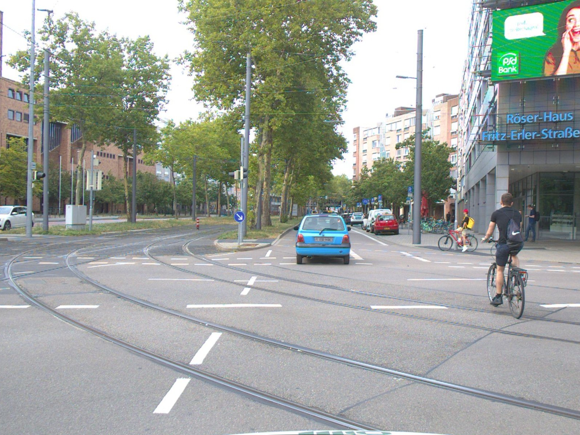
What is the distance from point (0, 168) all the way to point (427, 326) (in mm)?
74354

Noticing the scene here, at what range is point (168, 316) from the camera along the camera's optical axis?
8.93 m

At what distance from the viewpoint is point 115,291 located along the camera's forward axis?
11510mm

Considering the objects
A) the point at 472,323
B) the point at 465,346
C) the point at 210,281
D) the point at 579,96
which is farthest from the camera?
the point at 579,96

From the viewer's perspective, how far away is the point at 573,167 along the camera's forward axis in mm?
29188

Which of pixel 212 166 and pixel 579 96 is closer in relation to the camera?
pixel 579 96

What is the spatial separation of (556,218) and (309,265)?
2349 centimetres

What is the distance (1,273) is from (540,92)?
24.5 meters

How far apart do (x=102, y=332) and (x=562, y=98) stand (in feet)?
85.3

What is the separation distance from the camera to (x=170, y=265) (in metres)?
17.1

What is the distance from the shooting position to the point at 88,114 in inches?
1614

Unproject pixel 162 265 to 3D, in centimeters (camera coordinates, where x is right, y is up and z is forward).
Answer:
(-368, -132, 1704)

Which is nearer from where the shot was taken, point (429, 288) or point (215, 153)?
point (429, 288)

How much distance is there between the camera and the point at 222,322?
8404mm

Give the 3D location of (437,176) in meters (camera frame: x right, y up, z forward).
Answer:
(14.54, 3.88, 57.22)

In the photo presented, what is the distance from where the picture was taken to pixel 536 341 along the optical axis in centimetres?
726

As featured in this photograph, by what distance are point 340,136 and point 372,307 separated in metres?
53.4

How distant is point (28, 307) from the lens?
9522 mm

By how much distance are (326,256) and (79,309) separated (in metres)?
8.00

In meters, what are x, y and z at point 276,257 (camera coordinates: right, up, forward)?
(-0.44, -1.25, 19.40)

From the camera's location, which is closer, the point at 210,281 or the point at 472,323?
the point at 472,323

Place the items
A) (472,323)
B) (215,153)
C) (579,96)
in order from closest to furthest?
(472,323) → (579,96) → (215,153)

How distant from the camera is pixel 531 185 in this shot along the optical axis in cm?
3435
